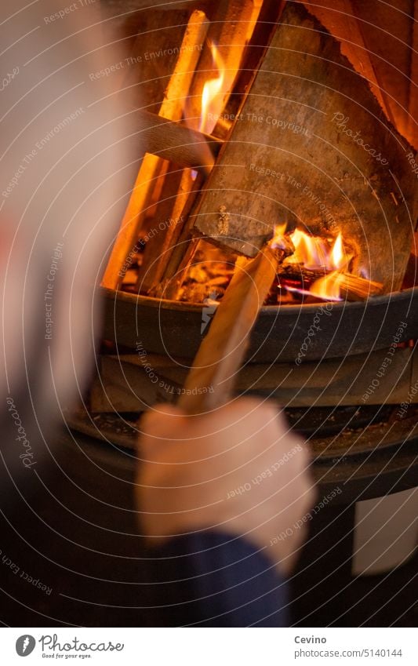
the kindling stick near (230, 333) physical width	2.9 cm
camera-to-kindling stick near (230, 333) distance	81.9 cm
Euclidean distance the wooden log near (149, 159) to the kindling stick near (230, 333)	20.1 cm
